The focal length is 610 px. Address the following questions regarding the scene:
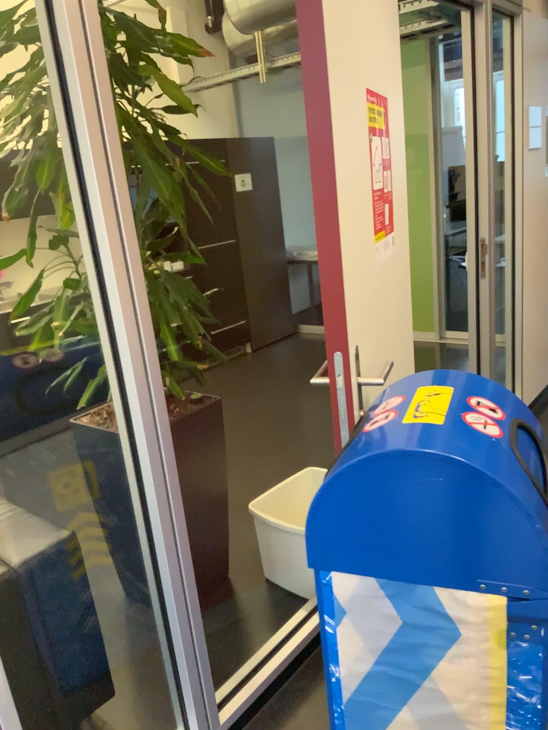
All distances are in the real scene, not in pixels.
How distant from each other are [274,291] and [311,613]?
109 centimetres

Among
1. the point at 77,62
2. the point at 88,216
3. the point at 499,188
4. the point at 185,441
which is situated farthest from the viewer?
the point at 499,188

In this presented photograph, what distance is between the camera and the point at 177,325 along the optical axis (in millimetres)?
1903

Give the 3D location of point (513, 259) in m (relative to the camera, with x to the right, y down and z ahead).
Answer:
(1.28, -0.52, 3.25)

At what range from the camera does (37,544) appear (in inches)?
63.0

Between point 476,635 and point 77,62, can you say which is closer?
point 476,635

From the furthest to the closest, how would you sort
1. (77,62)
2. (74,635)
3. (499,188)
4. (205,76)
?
1. (499,188)
2. (205,76)
3. (74,635)
4. (77,62)

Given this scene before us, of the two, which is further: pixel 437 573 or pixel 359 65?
pixel 359 65

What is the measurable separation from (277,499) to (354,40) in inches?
63.5

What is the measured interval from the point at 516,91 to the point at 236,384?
2208 millimetres

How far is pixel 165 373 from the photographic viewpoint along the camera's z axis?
2.05 m

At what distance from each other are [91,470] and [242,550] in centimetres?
63

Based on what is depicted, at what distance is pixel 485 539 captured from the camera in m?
0.89

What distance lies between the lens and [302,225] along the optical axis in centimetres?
204

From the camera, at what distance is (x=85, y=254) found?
1458 mm

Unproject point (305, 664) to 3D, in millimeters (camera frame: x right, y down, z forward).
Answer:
(105, 990, 1964)

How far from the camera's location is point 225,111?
1.87m

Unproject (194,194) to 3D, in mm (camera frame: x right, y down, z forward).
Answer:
(-238, -495, 1850)

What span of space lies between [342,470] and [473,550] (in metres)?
0.22

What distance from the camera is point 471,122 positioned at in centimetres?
270

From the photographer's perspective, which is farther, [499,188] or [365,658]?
[499,188]

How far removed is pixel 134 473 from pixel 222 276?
75cm

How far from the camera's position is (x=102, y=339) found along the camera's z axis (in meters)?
1.34
